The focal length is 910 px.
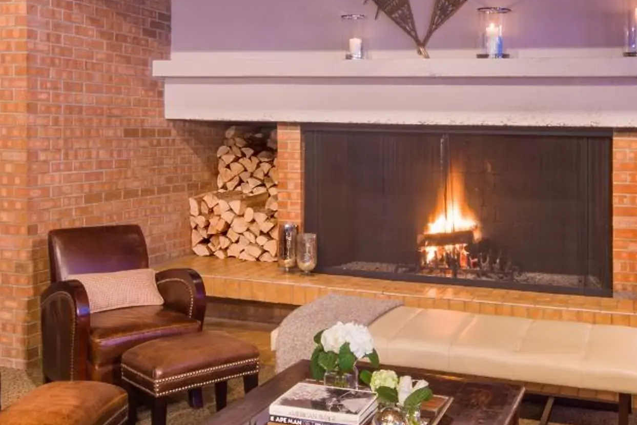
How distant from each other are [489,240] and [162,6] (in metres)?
2.58

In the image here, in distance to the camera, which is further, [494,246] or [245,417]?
[494,246]

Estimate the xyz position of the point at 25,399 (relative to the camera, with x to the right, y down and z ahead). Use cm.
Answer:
(-93, 60, 288)

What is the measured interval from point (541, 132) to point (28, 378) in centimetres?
312

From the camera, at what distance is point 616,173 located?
5037 millimetres

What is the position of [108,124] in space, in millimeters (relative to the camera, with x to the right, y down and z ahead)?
(-1260, -521, 5474)

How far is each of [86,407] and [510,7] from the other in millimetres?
3469

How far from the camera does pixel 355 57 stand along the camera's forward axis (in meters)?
5.43

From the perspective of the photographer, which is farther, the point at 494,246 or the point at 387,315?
the point at 494,246

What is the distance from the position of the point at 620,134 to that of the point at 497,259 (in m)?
0.98

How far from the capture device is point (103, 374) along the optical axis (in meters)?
3.99

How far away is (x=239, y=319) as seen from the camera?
577 cm

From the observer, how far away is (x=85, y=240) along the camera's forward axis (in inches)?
184

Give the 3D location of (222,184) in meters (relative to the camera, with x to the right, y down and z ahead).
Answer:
(-0.68, -0.20, 6.46)

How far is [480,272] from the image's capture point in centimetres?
538

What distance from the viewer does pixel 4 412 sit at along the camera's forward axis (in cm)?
273

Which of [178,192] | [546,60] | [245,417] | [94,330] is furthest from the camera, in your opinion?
[178,192]

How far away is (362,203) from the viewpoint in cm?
566

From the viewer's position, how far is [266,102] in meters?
5.71

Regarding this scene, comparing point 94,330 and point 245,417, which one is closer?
point 245,417

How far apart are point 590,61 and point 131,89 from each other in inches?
107

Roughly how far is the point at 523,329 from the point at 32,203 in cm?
267

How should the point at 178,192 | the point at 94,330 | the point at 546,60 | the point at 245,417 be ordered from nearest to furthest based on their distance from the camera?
1. the point at 245,417
2. the point at 94,330
3. the point at 546,60
4. the point at 178,192
